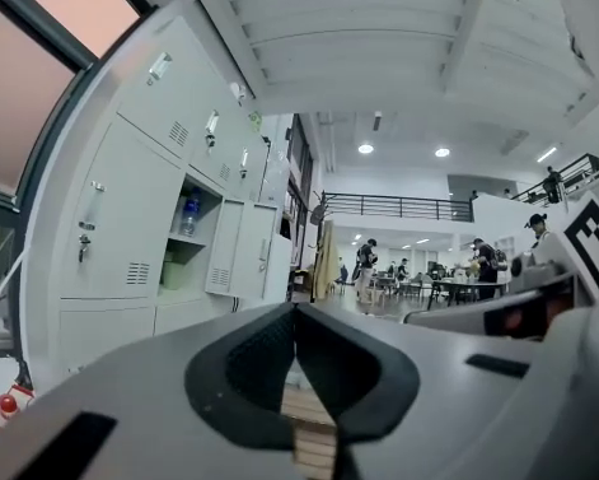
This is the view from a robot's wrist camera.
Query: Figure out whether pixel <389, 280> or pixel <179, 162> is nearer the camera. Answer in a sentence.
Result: Measured from the camera, the closer of pixel <179, 162> and pixel <389, 280> is pixel <179, 162>.
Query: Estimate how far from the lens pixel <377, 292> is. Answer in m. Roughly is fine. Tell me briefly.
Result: The range from the camera to pixel <377, 292> is 4.5 meters.
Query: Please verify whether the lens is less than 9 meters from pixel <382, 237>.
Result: yes
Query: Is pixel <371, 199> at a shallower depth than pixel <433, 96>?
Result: no
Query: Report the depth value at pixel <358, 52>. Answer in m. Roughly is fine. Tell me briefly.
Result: The photo places pixel <358, 52> at a depth of 1.2 meters.
